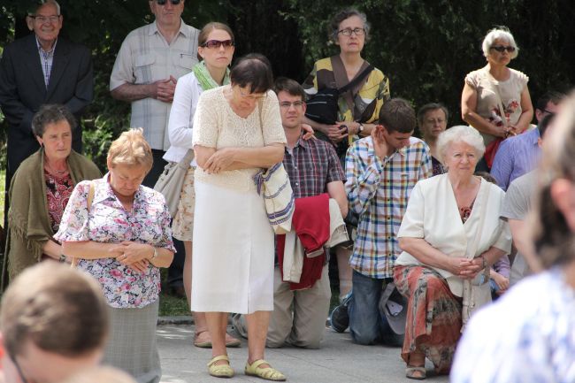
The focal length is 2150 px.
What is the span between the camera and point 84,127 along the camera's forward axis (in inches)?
1034

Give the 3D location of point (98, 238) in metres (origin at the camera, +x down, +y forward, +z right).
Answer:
(0.24, 10.83, -0.95)

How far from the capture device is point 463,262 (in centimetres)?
1299

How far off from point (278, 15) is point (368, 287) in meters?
6.12

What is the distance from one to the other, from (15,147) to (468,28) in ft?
20.4

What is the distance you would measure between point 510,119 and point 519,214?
607cm

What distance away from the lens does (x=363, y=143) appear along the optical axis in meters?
15.2

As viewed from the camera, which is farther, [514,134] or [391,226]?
[514,134]

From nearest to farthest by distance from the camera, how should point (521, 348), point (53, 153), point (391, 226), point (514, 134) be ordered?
point (521, 348) → point (53, 153) → point (391, 226) → point (514, 134)

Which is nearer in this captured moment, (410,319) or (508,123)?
(410,319)

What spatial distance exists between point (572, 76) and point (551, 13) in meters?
0.71

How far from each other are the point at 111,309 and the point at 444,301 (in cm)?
289

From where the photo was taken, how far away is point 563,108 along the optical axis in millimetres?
4078

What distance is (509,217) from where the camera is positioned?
41.7 feet

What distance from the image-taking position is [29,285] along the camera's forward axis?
432cm

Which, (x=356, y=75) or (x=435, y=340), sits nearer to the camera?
(x=435, y=340)

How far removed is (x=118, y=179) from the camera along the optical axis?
10906mm

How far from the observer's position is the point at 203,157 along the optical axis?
484 inches

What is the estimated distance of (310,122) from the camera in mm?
16422

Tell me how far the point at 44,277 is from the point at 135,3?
46.5ft

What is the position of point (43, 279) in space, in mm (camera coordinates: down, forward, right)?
(178, 4328, -490)

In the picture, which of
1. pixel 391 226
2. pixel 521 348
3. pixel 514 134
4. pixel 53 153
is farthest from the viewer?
pixel 514 134

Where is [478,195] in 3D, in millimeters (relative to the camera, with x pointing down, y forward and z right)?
(22, 13477, 1194)
